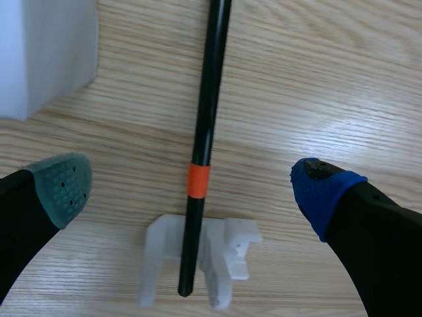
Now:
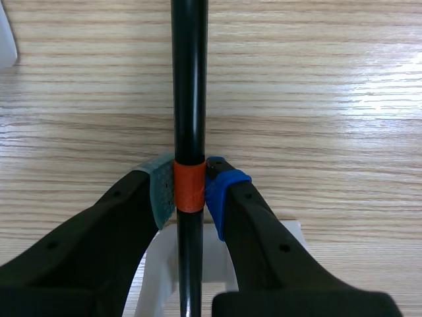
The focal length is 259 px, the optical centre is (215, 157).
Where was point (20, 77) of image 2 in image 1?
[89, 90]
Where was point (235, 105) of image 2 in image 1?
[229, 134]
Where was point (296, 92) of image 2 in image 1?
[267, 132]
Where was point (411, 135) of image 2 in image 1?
hidden
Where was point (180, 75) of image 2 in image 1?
[209, 112]
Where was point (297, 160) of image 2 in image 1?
[261, 176]
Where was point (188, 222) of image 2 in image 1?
[190, 206]
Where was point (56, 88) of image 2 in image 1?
[112, 101]
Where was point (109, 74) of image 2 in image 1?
[153, 100]
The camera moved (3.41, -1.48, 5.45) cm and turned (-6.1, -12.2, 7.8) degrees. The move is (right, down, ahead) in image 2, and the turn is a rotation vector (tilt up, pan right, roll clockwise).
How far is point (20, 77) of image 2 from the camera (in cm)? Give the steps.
Same point in image 1: (89, 90)
Lens distortion: small
Corrected for the turn = (89, 90) rotated by (6.1, 12.2, -7.8) degrees = (140, 80)
Parallax in x = 140 - 20 = 120 px
Pixels from centre = 140 - 215 = -75 px
Depth = (focal length * move right - pixels from centre * move ahead) / parallax = (259 * 3.41 - (-75) * 5.45) / 120 = (883.19 - (-408.75)) / 120 = 1291.94 / 120 = 10.8 cm
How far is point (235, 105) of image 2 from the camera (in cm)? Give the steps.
Same point in image 1: (229, 134)
Lens distortion: small
Corrected for the turn = (229, 134) rotated by (6.1, 12.2, -7.8) degrees = (281, 99)
Parallax in x = 281 - 235 = 46 px
Pixels from centre = 281 - 215 = 66 px
Depth = (focal length * move right - pixels from centre * move ahead) / parallax = (259 * 3.41 - 66 * 5.45) / 46 = (883.19 - 359.7) / 46 = 523.49 / 46 = 11.4 cm
